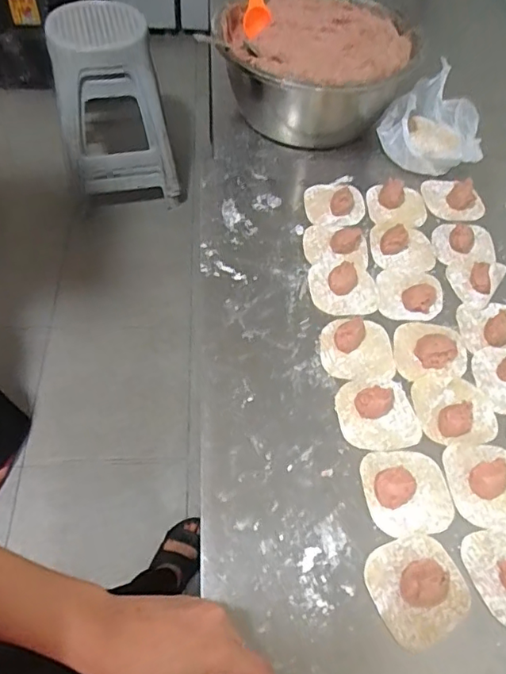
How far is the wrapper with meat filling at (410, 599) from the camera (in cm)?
43.8
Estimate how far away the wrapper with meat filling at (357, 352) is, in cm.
57.7
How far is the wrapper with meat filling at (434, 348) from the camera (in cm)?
58.2
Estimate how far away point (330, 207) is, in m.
0.689
